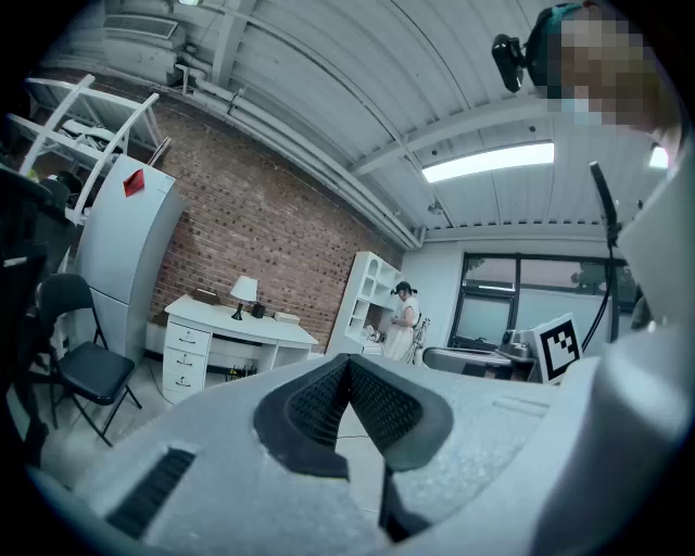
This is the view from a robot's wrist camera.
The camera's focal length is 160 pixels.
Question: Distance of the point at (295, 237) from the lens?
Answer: Depth: 6.3 ft.

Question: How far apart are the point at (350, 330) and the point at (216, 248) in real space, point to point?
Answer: About 6.2 ft apart.

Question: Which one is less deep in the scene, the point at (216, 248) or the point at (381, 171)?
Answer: The point at (216, 248) is closer to the camera.

